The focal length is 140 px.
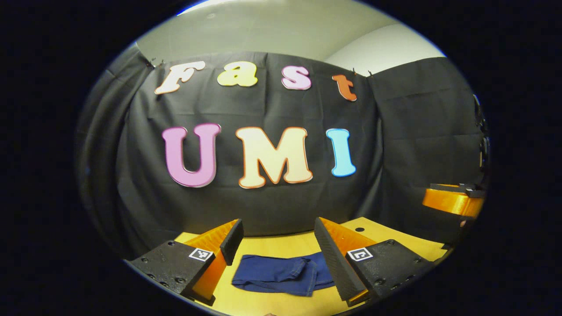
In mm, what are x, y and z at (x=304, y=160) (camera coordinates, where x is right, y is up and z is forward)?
(107, 3, 645)

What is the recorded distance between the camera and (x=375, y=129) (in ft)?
2.617

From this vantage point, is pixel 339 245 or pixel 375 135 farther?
pixel 375 135

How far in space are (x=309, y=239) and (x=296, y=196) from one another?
26.0 cm

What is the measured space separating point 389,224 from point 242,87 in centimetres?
124.0

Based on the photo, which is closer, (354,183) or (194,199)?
(194,199)

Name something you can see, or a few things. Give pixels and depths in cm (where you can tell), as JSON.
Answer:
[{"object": "dark blue denim jeans", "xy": [281, 274]}, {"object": "pale wooden table", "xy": [386, 235], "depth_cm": 44.0}]

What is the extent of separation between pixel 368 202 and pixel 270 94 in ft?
3.097

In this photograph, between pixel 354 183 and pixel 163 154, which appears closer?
pixel 163 154

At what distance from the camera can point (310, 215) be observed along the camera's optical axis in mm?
644

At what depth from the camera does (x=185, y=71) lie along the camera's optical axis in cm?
53.2

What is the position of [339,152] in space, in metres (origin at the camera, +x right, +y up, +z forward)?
(0.302, 0.051, 0.691)

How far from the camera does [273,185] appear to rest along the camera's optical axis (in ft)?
1.985

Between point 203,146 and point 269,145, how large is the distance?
11.33 inches

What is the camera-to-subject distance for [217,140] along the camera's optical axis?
0.553 metres

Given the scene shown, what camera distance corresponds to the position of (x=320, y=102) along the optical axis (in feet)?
2.347

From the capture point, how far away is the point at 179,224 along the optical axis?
1.681 feet

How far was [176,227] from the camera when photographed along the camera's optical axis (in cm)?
50.8
